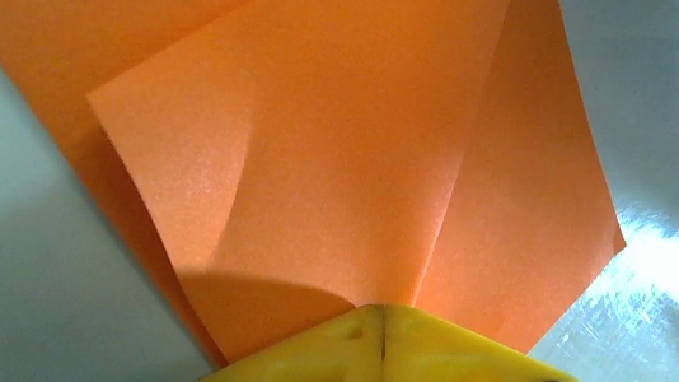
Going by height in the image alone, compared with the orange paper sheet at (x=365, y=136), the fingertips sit lower.
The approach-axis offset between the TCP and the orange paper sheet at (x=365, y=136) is 0.007 m.
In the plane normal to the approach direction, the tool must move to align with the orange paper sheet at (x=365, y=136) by 0.003 m left and 0.037 m up.
